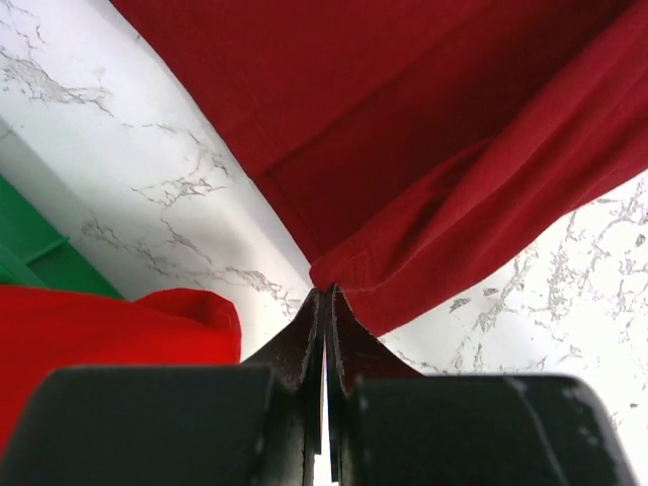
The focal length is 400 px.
* **deeper of the green crate located at (31, 258) and the spot at (204, 199):** the spot at (204, 199)
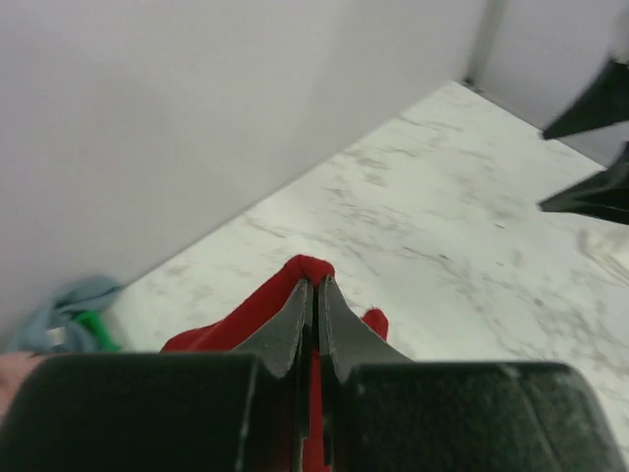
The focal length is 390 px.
* **deeper of the spot at (29, 75) and the matte grey wall located at (197, 118):** the matte grey wall located at (197, 118)
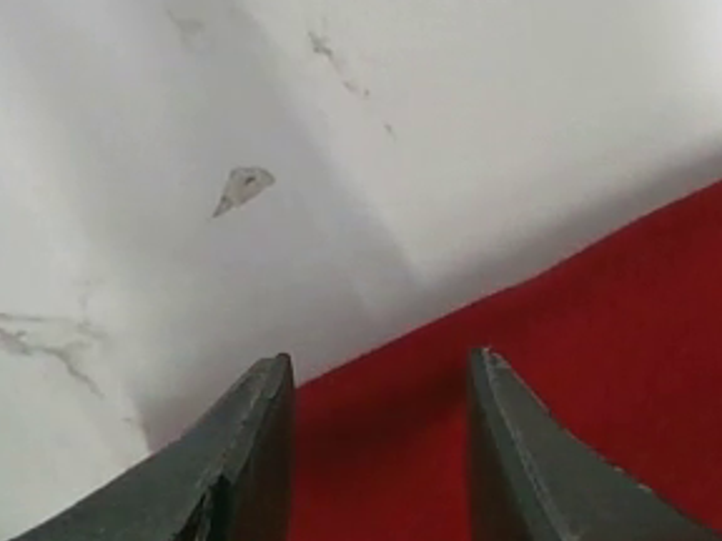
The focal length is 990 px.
* **deeper of the spot at (287, 462) and the spot at (708, 241):** the spot at (708, 241)
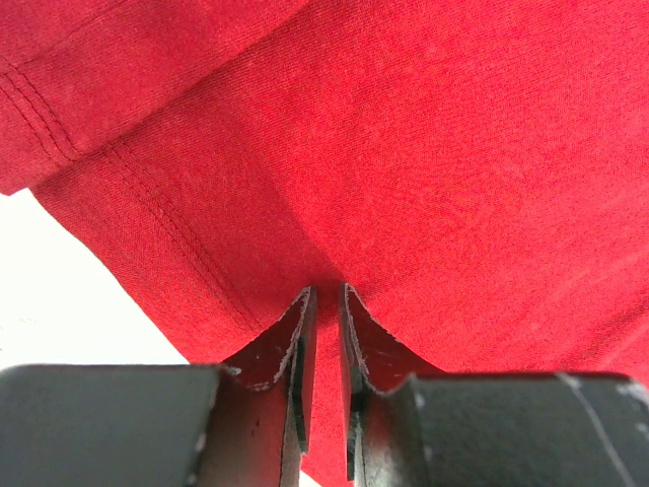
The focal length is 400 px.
* **deeper of the spot at (524, 135) and the spot at (206, 60):** the spot at (524, 135)
